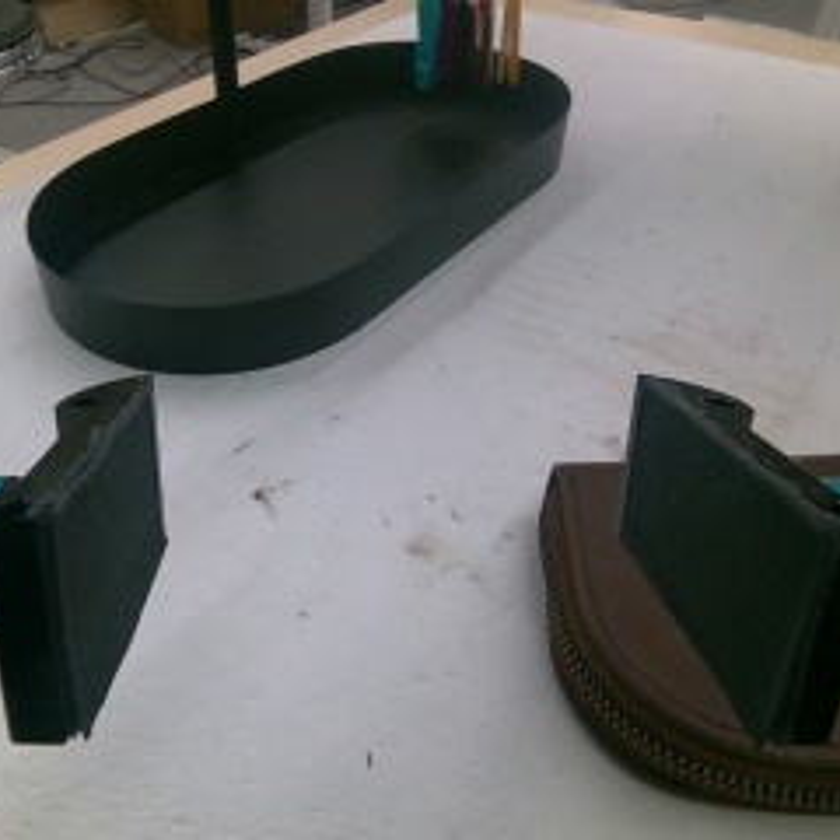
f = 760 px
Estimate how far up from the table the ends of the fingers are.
3.7 inches.
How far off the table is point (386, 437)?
0.0 inches.
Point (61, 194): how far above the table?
1.0 inches.
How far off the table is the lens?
7.0 inches.
